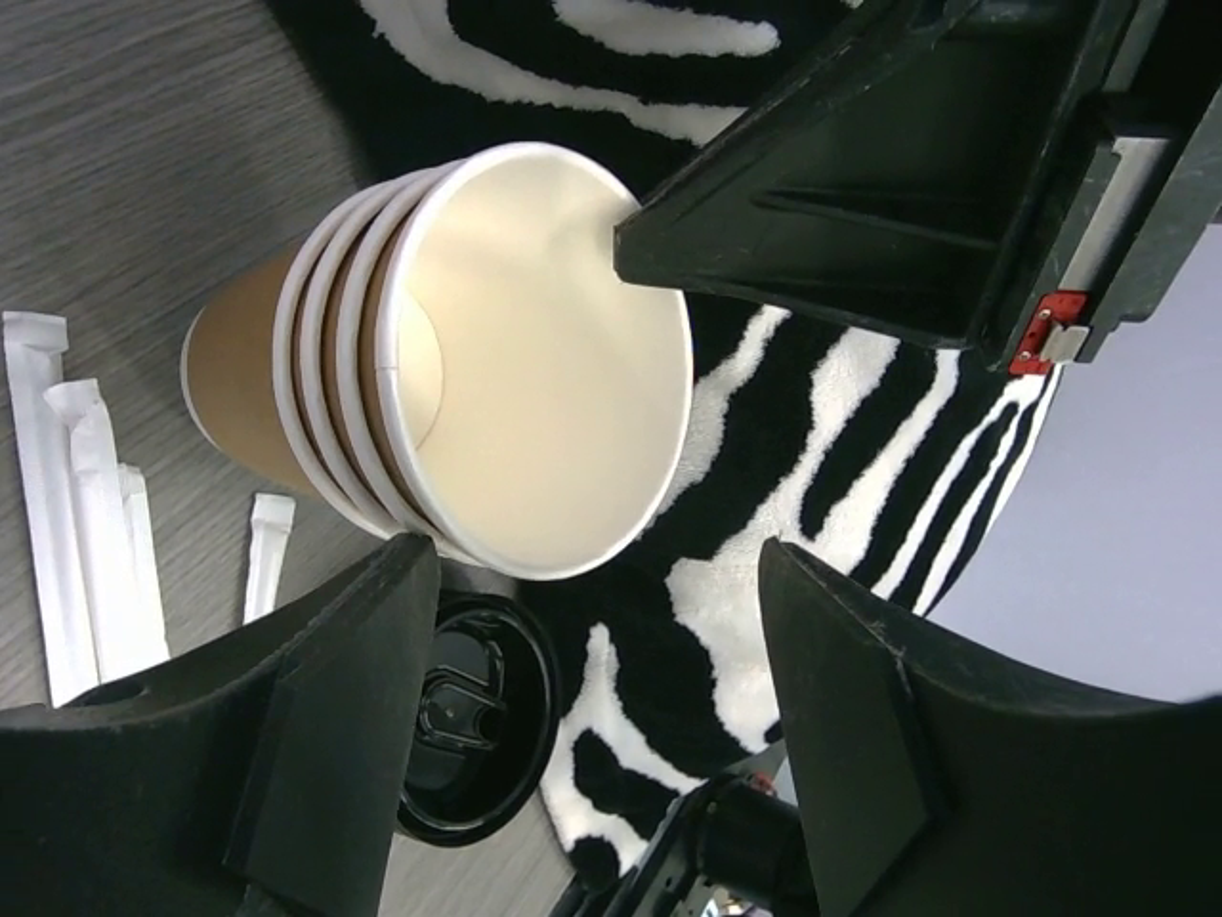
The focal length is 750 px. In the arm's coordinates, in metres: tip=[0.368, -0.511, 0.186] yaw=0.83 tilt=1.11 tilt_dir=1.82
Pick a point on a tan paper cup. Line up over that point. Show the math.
Tan paper cup: at (545, 459)
Spot straight below the gripper: (533, 545)
Error right in the picture ≈ 0.023 m
Error up in the picture ≈ 0.017 m
Picture right, in the arm's axes = (cos(yaw), sin(yaw)) = (cos(0.83), sin(0.83)) = (0.675, 0.738)
Picture up, in the arm's axes = (-sin(yaw), cos(yaw)) = (-0.738, 0.675)
Move = error right * picture right + error up * picture up = 0.023 * (0.675, 0.738) + 0.017 * (-0.738, 0.675) = (0.003, 0.028) m
Target = tip + move = (0.368, -0.511) + (0.003, 0.028) = (0.371, -0.483) m
Distance to move = sqrt(0.003^2 + 0.028^2) = 0.028 m
Lined up already (within 0.02 m)? 0.028 >= 0.02, so no
